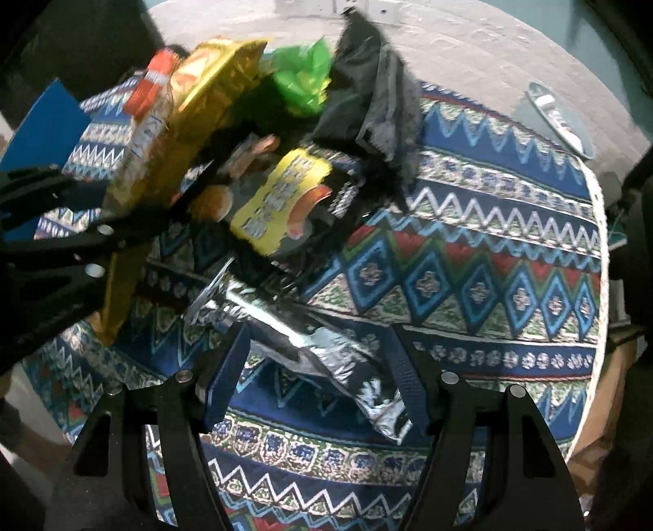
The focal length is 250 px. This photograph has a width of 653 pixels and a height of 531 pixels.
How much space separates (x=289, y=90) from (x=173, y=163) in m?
0.076

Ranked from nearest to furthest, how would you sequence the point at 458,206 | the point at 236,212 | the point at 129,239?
the point at 129,239, the point at 236,212, the point at 458,206

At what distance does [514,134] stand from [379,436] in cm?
24.9

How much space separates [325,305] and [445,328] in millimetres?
75

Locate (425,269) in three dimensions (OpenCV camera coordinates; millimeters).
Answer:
(67, 3, 146)

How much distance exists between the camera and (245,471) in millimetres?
111

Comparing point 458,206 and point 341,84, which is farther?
point 458,206

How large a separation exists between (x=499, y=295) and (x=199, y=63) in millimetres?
221

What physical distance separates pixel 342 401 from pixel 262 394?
0.155 feet

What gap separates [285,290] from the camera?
0.491 feet

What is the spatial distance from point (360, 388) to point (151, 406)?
91 mm

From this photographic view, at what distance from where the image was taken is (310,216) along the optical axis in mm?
129

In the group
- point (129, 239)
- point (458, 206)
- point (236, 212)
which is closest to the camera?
point (129, 239)

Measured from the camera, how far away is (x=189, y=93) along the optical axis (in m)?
0.088

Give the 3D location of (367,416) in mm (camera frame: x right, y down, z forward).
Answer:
(26, 76, 108)

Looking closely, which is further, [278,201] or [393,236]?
[393,236]

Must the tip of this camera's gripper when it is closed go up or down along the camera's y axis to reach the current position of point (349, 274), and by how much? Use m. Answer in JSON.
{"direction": "up", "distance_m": 0.030}

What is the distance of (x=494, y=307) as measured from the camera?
131 mm

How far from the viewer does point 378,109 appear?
0.325ft

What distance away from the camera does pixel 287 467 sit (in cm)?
11.5

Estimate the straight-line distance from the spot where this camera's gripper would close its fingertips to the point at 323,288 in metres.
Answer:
0.030

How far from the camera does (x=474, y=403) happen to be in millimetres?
57

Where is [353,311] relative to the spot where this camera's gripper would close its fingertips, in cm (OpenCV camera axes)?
(2.1, -0.9, 1.5)

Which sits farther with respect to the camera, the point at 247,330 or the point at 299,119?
the point at 299,119

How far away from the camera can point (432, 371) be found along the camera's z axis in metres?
0.075

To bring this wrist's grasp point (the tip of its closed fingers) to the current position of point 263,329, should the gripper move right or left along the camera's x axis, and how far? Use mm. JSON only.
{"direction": "left", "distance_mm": 27}

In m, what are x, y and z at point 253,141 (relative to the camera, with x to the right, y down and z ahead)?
(-0.040, -0.077, 0.142)
